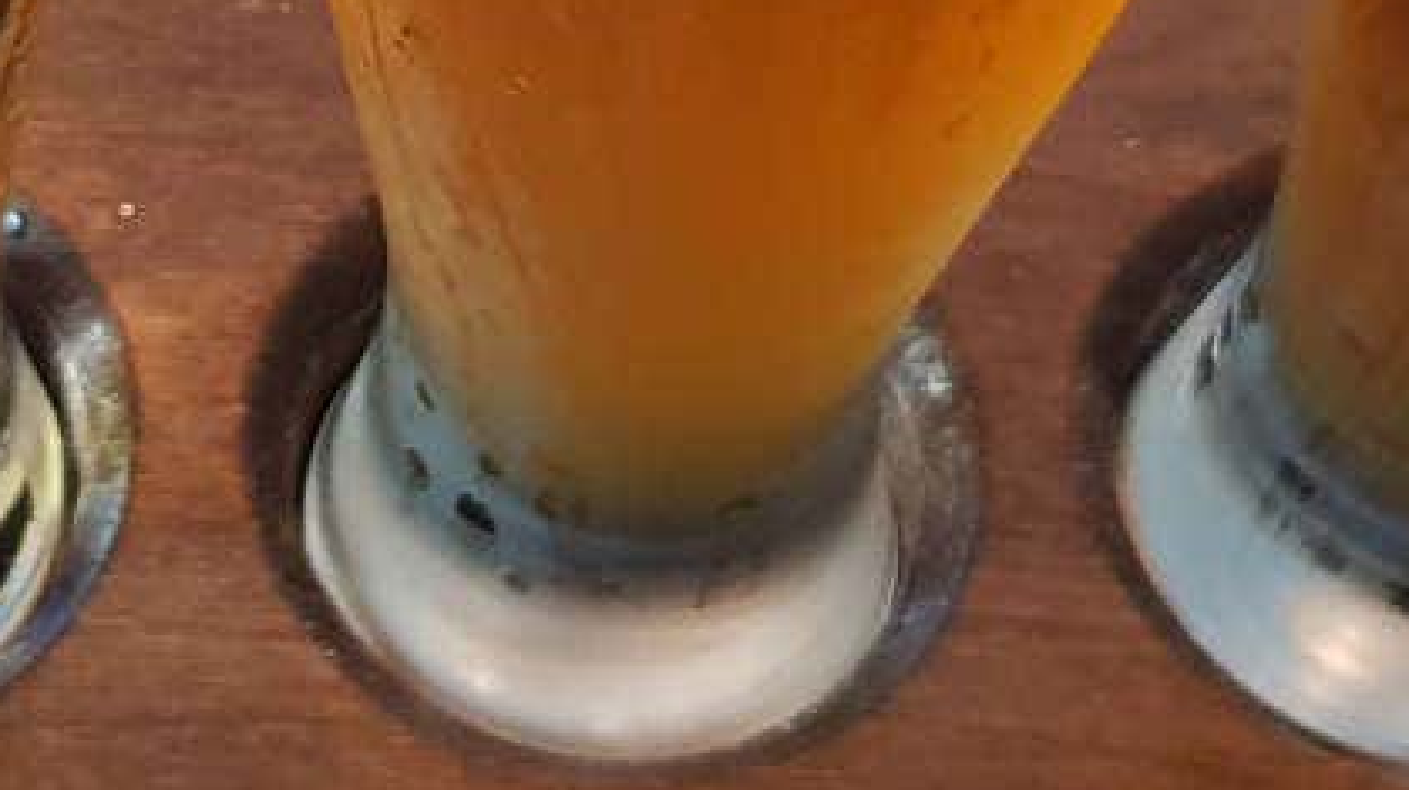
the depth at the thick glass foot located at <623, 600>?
46.3 cm
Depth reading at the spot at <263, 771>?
45.0 cm
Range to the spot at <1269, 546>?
46.8 cm
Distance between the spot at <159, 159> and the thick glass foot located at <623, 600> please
5.5 cm
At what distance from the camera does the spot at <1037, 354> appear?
47.9 cm
